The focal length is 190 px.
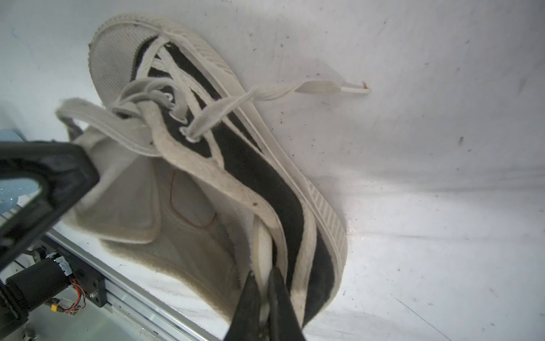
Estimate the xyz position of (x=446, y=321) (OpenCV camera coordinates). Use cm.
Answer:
(13.1, 10.1, 13.7)

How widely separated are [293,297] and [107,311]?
1.411 ft

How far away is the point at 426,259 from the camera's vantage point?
0.131 m

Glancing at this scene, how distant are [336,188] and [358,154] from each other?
0.088ft

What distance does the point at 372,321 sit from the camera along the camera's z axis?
0.522ft

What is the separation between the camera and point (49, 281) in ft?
1.018

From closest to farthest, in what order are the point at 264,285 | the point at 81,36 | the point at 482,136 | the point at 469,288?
the point at 264,285 < the point at 482,136 < the point at 469,288 < the point at 81,36

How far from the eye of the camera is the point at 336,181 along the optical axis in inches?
5.50

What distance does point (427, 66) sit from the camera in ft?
0.348

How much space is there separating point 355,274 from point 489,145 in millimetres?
115

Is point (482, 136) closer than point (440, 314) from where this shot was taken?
Yes

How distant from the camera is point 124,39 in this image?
0.136m

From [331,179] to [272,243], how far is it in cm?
7.5

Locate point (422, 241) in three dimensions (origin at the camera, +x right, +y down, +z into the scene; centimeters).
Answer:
(10.7, 4.5, 12.9)

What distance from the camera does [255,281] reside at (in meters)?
0.083

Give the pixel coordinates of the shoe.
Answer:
[265, 165]

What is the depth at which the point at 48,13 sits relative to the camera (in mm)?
202

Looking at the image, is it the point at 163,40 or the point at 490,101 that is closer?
the point at 490,101
